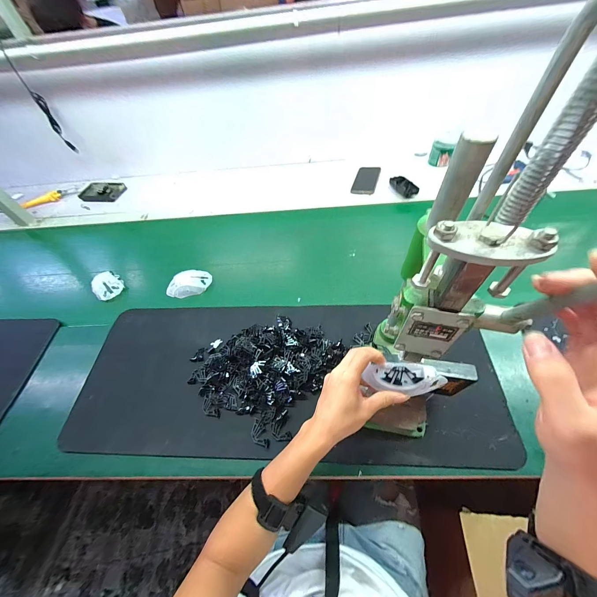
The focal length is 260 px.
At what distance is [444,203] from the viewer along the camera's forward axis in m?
0.260

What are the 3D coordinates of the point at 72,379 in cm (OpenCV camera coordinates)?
(-45.3, 16.2, 52.4)

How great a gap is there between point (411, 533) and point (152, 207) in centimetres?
135.9

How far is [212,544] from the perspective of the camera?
0.332 metres

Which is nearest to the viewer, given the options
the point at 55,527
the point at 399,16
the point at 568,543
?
the point at 568,543

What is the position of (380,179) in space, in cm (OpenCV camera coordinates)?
(27.4, -39.5, 86.9)

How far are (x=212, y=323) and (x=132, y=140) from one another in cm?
116.1

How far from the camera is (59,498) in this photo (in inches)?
32.97

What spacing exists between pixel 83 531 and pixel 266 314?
91.1 centimetres

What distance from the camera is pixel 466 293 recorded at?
208 mm

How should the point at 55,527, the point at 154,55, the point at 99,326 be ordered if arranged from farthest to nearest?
the point at 154,55 → the point at 55,527 → the point at 99,326

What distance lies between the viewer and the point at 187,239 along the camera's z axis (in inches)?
36.37

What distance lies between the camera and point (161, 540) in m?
0.784

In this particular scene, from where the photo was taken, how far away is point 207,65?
1.118 metres

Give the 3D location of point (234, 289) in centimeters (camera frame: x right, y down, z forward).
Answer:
(-16.0, -2.3, 65.6)

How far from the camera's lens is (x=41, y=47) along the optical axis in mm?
830

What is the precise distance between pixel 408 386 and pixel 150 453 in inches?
17.32

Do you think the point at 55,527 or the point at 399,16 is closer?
the point at 399,16

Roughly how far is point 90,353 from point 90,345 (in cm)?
1.8

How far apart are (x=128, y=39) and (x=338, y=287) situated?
1298 millimetres

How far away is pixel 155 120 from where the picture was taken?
4.217ft

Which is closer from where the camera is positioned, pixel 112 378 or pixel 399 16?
pixel 112 378
